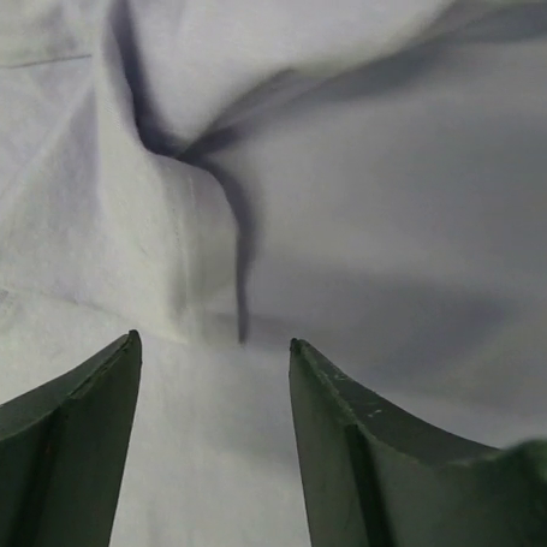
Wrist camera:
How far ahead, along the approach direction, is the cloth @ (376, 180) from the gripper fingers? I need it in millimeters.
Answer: 46mm
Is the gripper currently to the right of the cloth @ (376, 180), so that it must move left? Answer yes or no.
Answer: No
